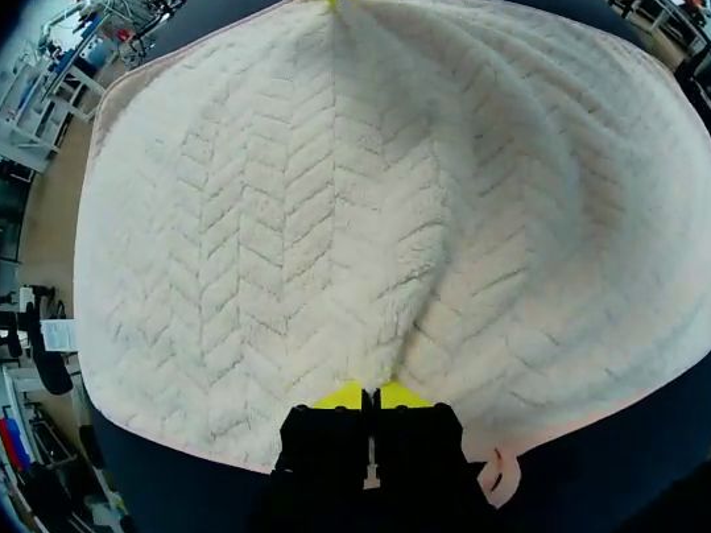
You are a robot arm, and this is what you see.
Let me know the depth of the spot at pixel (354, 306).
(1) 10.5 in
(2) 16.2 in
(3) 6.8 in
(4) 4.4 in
(4)
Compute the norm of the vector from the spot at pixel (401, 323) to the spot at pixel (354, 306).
0.8 in.
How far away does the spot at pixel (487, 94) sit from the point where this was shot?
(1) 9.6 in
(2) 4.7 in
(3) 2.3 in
(2)
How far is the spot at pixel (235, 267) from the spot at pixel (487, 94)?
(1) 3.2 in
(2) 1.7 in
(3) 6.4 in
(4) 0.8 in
(3)
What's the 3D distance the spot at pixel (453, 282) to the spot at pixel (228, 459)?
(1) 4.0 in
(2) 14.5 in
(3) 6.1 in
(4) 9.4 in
(3)
